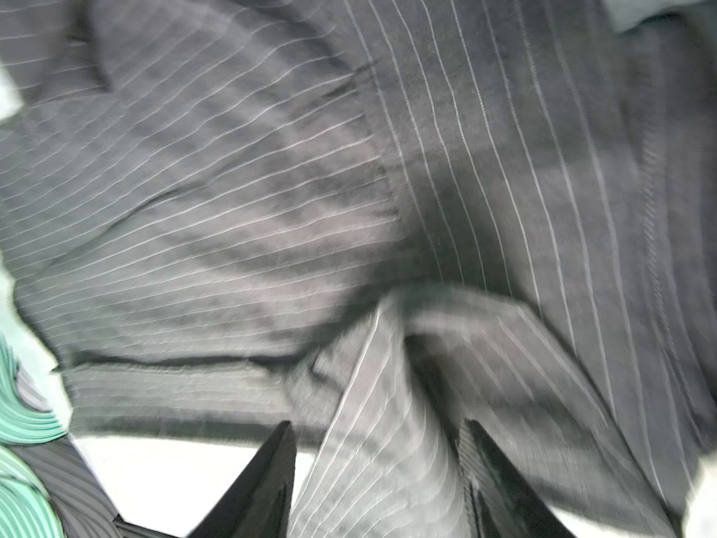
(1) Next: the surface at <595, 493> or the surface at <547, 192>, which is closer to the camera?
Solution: surface at <547, 192>
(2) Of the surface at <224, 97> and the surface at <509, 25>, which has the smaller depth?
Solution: surface at <509, 25>
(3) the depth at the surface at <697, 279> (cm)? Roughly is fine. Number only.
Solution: 13
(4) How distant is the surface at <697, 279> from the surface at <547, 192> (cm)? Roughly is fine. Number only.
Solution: 7
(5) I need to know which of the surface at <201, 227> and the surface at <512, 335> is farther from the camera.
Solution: surface at <201, 227>
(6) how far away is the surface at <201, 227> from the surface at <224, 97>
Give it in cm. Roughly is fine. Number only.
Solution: 10
